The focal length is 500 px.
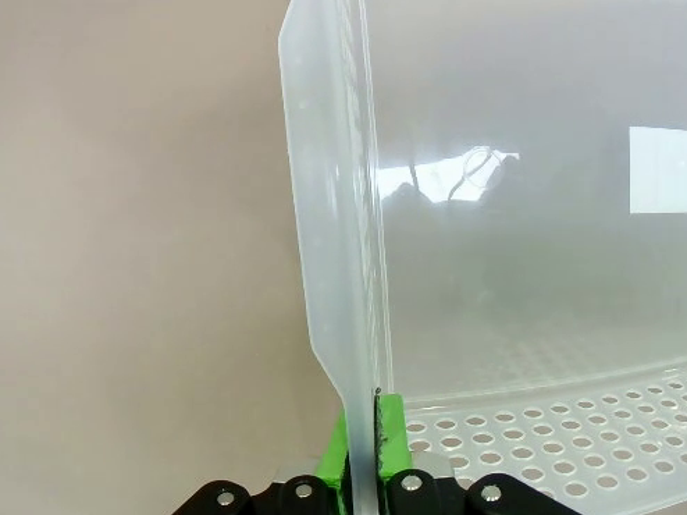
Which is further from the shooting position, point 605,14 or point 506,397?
point 506,397

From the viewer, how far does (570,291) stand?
21.8 centimetres

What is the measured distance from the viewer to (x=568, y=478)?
16.2cm

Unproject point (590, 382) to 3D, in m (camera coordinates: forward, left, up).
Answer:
(0.221, -0.121, -0.060)

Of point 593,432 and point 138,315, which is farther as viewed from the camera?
point 138,315

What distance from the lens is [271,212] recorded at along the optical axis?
21.7 cm

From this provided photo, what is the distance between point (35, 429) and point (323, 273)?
0.241 m

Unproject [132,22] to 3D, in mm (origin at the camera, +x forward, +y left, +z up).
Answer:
(202, 96, 109)

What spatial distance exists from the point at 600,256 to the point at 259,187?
6.24 inches

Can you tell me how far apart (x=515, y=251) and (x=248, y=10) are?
0.520 ft

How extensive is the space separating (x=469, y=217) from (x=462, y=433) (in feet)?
0.302

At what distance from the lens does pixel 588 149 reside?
8.02 inches

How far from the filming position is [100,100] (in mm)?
209

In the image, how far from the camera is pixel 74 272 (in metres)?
0.225

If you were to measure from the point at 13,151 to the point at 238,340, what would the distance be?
151mm

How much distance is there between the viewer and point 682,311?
21.2cm

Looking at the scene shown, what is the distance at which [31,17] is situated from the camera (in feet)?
0.658

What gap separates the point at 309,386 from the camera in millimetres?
233

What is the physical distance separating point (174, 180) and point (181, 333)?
2.83 inches

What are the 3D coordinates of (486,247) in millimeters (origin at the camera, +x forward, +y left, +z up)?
(216, -63, 5)
